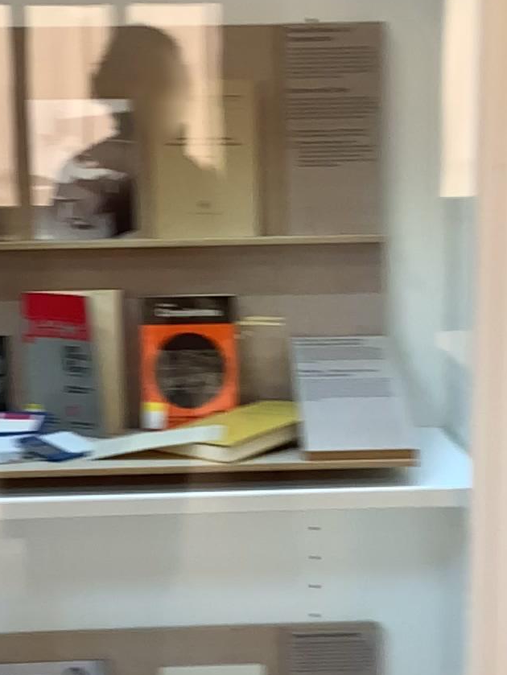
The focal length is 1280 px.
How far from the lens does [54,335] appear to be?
74.3 inches

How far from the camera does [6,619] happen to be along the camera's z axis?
205cm

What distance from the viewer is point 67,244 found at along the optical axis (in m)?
1.92

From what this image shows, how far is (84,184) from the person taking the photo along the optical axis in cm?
180

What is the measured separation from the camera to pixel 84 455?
1.72 metres

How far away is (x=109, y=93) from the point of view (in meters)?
1.91

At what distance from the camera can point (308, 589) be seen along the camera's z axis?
207cm

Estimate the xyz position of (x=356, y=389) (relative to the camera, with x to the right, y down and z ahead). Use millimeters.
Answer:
(154, 79, 1919)

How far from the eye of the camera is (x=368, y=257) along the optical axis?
1979 mm

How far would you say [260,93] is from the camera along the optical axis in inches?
75.7

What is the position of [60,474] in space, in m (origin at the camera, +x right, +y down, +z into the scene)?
(-0.26, 0.18, 1.70)
